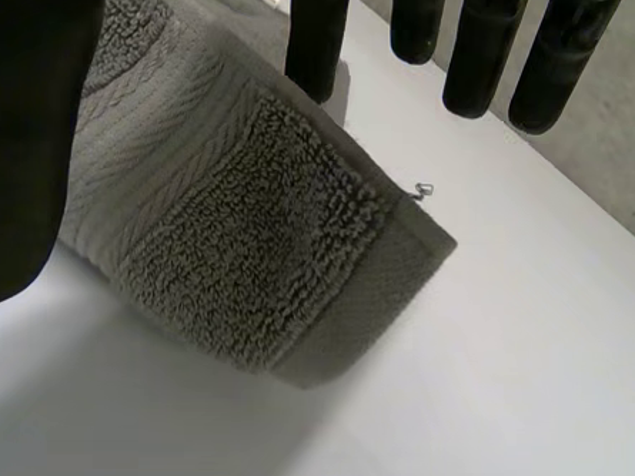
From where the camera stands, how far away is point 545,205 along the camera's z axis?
22.09 inches

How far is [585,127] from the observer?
62.5cm

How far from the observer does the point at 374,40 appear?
62.7 cm

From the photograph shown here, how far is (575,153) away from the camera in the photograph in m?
0.638

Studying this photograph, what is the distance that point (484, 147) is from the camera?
0.578m

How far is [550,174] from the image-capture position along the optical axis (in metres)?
0.624

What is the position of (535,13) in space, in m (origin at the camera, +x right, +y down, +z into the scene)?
(0.240, -0.247, 0.611)

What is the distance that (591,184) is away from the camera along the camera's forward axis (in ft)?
2.099

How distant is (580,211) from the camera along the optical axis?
59.7cm

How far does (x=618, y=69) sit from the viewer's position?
59.2 cm
